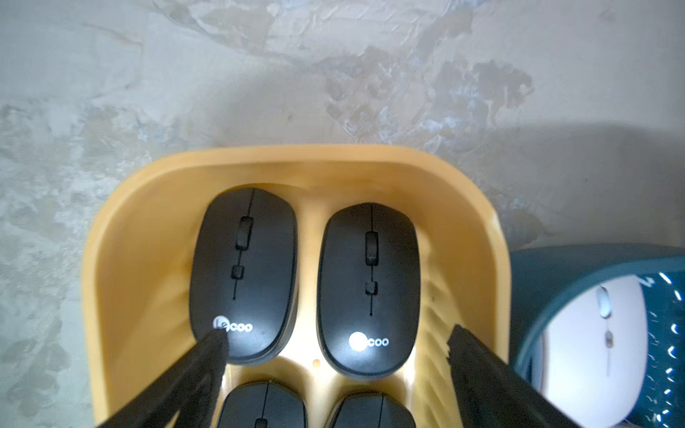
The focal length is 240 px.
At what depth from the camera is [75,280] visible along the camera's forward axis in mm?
161

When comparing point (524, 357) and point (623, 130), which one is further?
point (623, 130)

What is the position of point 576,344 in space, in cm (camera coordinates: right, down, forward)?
(13.6, 7.1, 13.7)

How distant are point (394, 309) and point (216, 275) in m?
0.095

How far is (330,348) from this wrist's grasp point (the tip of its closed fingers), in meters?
0.036

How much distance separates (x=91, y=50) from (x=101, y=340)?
0.531 ft

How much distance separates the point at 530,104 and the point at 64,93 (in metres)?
0.294

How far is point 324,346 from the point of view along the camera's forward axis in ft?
0.418

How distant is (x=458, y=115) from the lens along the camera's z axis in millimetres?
151

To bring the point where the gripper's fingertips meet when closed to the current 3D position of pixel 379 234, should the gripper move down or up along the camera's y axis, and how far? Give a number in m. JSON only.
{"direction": "up", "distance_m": 0.039}

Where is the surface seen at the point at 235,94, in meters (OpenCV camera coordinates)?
(-0.064, -0.069, 0.150)

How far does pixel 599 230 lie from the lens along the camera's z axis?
0.155 m

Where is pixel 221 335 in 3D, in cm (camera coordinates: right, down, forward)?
(-4.6, 4.5, 9.5)

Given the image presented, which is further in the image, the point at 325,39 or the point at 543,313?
the point at 325,39

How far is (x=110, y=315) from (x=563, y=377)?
9.53 inches

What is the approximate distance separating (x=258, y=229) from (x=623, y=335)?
21.2cm

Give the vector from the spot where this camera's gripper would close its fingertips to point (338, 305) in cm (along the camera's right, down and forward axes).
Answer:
(-0.1, -0.5, 3.2)

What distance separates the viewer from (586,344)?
13.7 centimetres

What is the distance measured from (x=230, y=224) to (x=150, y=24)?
0.424 ft

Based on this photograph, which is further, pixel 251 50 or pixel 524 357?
pixel 251 50

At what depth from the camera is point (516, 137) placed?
15.1 centimetres

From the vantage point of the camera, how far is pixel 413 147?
0.153m

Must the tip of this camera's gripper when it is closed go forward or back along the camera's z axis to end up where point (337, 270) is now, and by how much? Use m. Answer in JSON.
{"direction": "forward", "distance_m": 0.034}

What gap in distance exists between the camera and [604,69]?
0.493 ft

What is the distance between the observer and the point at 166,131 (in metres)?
0.154
